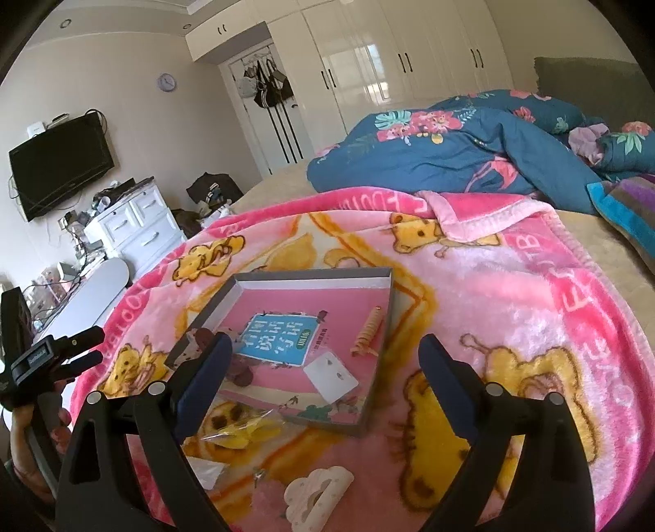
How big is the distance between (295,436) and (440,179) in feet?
1.785

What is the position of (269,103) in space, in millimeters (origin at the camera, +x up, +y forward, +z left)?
(2146, 2680, 722)

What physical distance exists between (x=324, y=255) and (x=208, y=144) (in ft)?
8.586

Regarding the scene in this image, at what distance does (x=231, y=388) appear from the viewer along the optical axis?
0.937 ft

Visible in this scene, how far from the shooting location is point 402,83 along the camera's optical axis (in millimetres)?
1897

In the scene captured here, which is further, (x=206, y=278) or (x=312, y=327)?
(x=206, y=278)

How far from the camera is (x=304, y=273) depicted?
1.344 ft

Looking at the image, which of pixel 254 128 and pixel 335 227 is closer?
pixel 335 227

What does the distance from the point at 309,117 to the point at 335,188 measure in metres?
2.172

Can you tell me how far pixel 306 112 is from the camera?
2266mm

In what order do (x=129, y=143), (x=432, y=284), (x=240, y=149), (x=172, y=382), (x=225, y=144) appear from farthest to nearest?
(x=240, y=149) → (x=225, y=144) → (x=129, y=143) → (x=432, y=284) → (x=172, y=382)

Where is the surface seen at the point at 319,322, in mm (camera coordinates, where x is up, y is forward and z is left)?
(-75, 350, 8)

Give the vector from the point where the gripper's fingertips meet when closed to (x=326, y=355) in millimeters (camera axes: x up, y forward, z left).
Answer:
(-67, 162, 0)

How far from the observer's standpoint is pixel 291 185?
1132 mm

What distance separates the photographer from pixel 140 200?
122.9 cm

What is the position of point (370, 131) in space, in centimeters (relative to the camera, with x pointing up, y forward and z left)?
(37.7, 60.4, -12.2)

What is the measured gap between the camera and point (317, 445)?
207 mm

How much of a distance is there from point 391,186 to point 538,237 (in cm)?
32.9

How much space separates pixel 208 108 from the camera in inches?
89.74

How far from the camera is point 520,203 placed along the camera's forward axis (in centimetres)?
36.2

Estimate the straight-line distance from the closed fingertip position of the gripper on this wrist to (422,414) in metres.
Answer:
0.159

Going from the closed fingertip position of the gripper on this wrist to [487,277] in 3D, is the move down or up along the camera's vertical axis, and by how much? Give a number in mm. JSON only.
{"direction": "up", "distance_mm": 25}

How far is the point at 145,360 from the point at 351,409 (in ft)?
1.340

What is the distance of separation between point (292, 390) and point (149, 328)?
40.3cm

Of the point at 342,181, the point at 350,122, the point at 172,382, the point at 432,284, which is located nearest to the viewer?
the point at 172,382

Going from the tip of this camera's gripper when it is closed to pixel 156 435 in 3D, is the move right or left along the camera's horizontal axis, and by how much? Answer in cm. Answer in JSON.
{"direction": "left", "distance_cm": 4.8}

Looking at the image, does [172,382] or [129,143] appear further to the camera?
[129,143]
